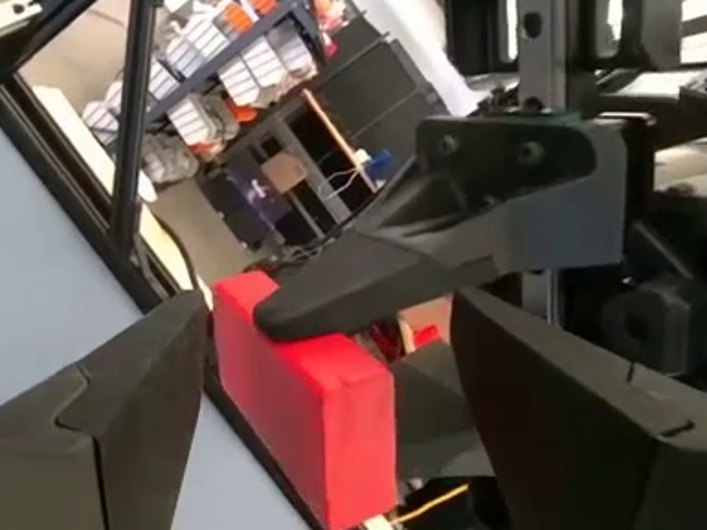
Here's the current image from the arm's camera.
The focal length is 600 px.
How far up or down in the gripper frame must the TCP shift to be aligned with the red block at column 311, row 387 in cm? down by 0.7 cm
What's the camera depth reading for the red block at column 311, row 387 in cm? 9.9 cm
